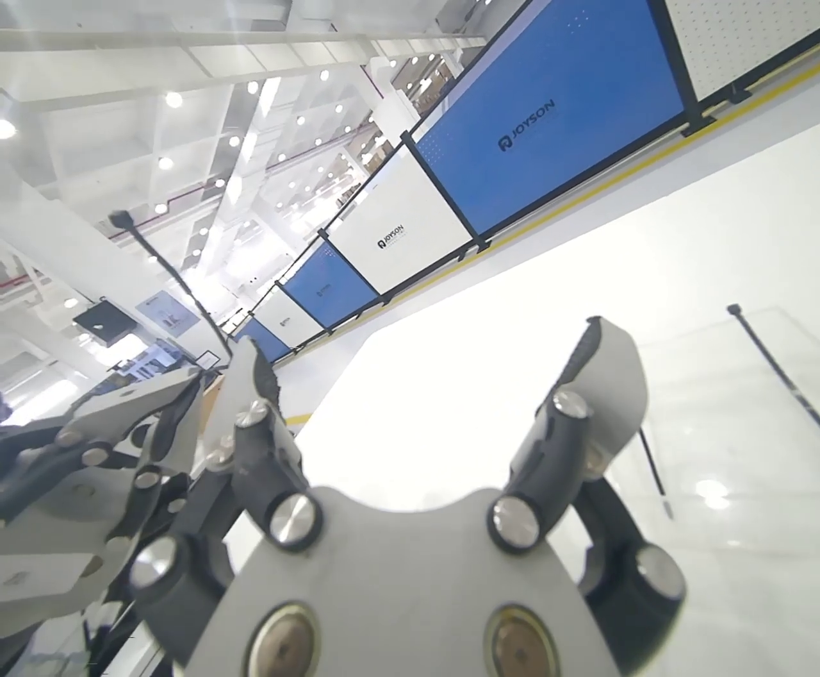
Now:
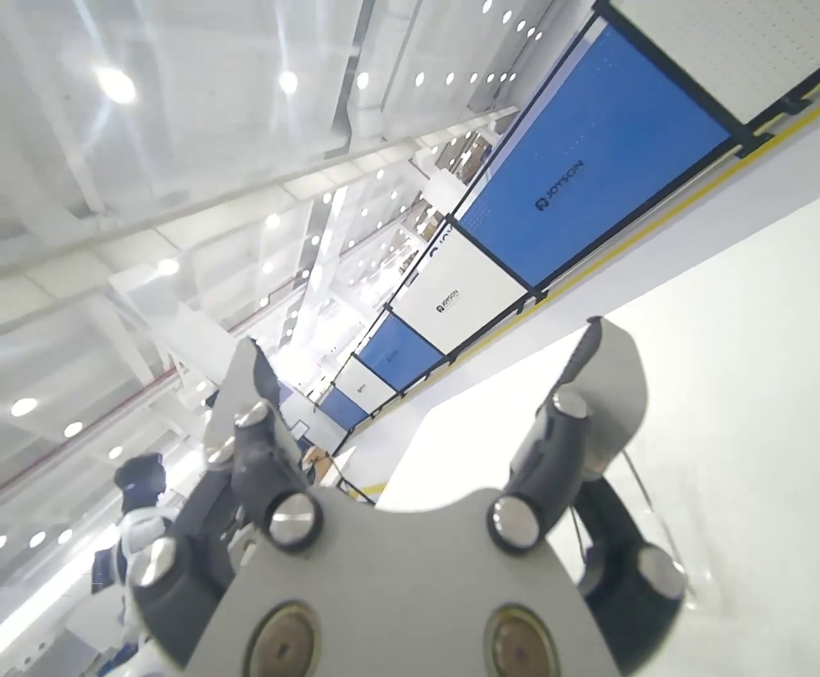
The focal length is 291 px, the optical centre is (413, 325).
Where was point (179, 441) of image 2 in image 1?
[41, 366]
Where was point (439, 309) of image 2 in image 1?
[381, 244]
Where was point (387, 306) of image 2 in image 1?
[322, 233]
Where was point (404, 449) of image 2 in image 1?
[328, 385]
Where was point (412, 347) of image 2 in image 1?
[346, 283]
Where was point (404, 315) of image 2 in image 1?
[341, 245]
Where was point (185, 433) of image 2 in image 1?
[51, 358]
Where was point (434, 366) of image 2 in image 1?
[367, 305]
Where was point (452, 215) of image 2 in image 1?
[409, 135]
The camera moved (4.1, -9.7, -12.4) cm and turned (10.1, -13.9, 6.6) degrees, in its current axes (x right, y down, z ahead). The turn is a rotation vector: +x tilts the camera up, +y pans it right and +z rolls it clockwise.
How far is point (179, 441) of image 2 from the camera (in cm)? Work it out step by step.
In image 1: (41, 366)
Lens distortion: too large to triangulate
Depth by eye ≈ 569.4 cm
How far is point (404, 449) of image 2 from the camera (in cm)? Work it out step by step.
In image 1: (328, 385)
Lens distortion: small
With the camera's turn undone = (328, 385) rotated by (-10.1, 13.9, -6.6) degrees = (409, 443)
Disparity in y = 443 − 449 = -6 px, too small to triangulate
Depth by eye ≈ 247.2 cm
